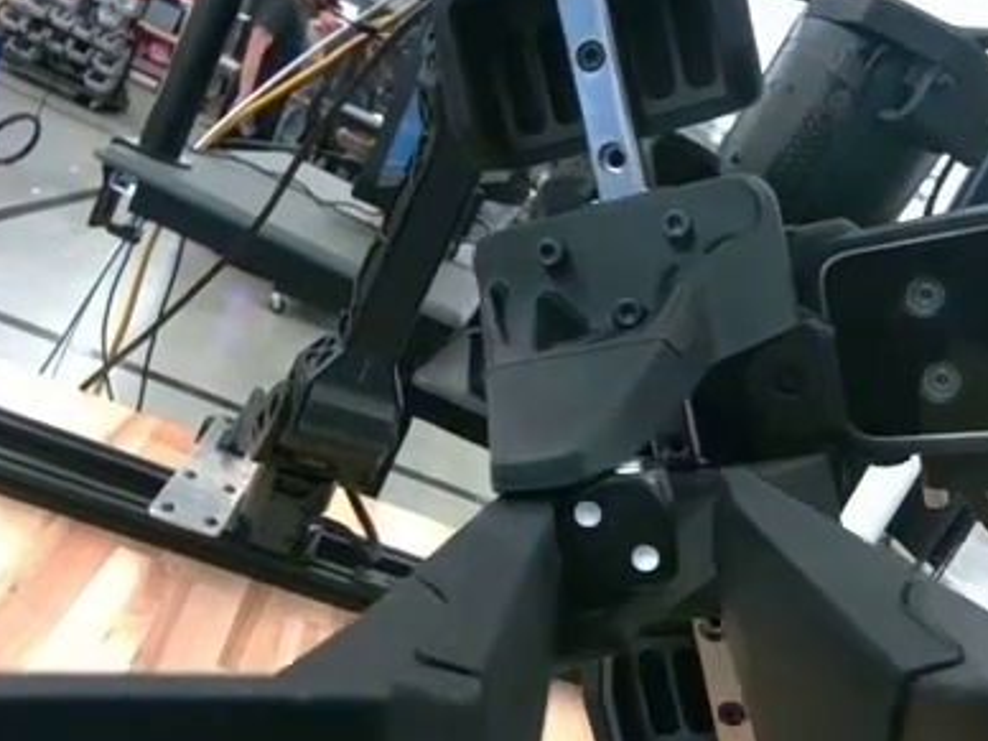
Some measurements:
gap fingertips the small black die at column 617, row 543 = 0.014 meters
